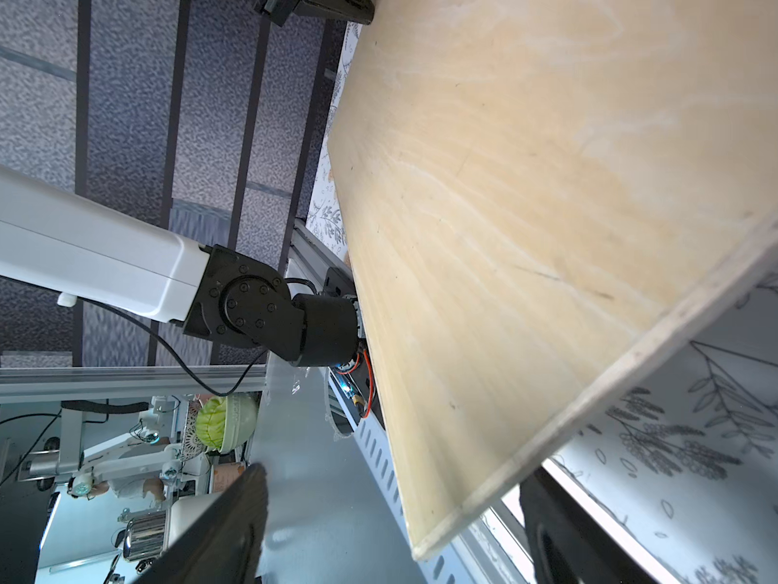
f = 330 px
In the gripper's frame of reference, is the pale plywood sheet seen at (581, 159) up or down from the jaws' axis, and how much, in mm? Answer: You'd move 80 mm up.
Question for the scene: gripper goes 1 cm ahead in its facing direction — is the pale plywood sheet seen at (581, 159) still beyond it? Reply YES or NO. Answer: YES
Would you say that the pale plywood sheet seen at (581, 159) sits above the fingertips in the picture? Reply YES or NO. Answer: YES.
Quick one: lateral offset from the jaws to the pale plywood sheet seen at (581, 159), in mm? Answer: It comes to 45 mm to the right.
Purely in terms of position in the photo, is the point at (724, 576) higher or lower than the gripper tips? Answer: In the photo, the point at (724, 576) appears lower than the gripper tips.
